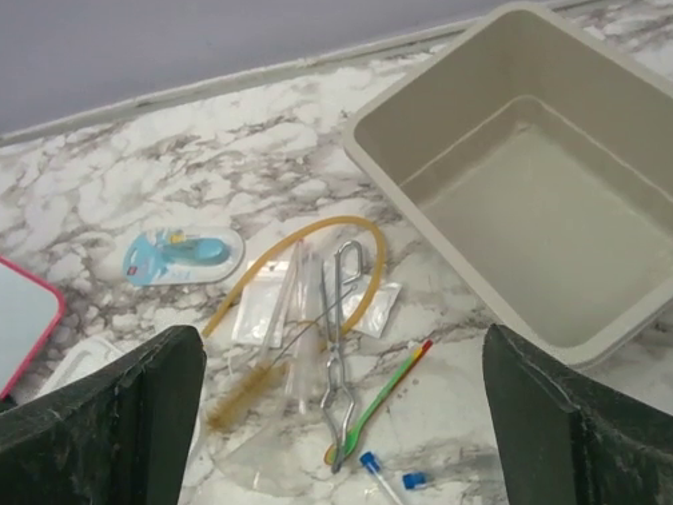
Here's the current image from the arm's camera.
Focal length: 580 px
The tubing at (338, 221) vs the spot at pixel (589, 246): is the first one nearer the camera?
No.

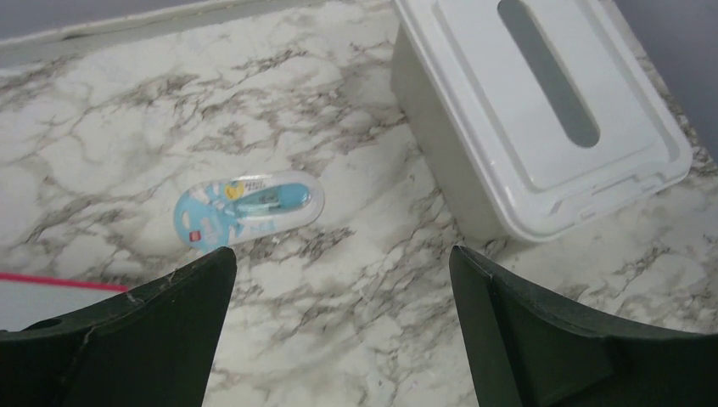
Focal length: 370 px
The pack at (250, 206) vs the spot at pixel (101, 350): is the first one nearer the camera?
No.

